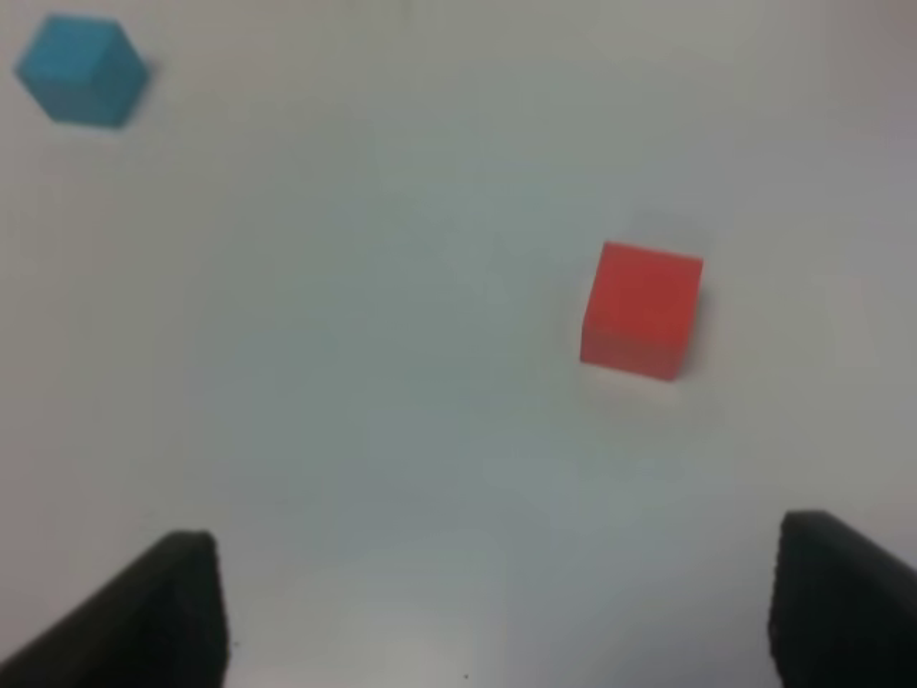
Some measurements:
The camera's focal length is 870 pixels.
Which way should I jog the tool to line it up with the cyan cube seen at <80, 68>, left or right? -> Left
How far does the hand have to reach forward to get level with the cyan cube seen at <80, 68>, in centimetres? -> Around 32.1 centimetres
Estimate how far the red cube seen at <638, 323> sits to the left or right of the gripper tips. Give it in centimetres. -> Right: 6.8 centimetres
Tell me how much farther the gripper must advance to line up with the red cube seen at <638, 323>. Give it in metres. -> Around 0.197 metres
